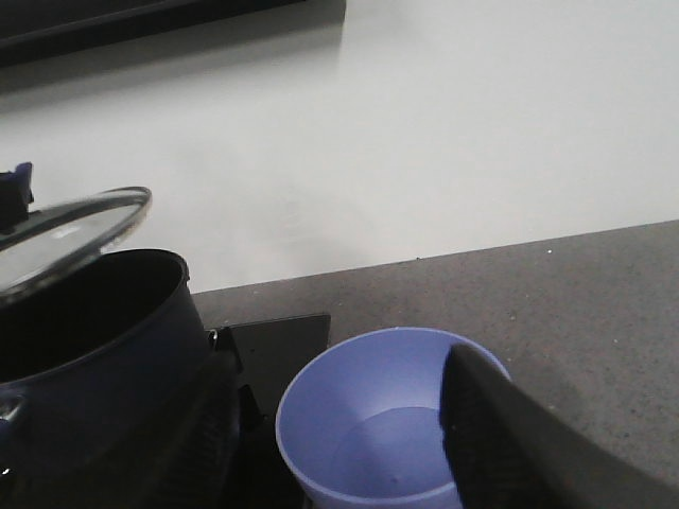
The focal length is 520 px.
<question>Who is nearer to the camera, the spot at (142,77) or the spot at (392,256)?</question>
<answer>The spot at (142,77)</answer>
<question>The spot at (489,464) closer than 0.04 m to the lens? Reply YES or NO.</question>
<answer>NO</answer>
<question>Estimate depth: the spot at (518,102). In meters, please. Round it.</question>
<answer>0.56 m</answer>
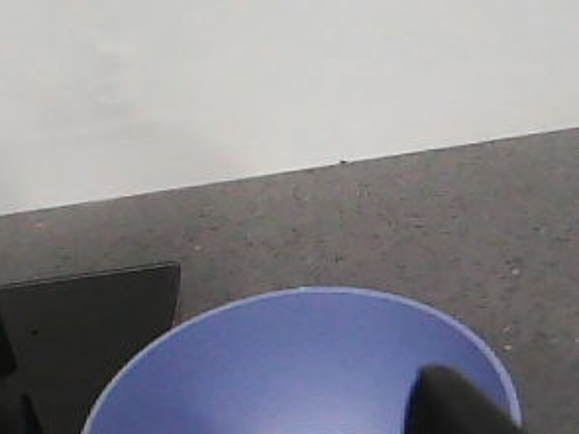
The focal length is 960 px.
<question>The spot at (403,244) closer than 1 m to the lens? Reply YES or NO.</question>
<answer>YES</answer>
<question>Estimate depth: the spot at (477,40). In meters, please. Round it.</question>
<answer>0.61 m</answer>
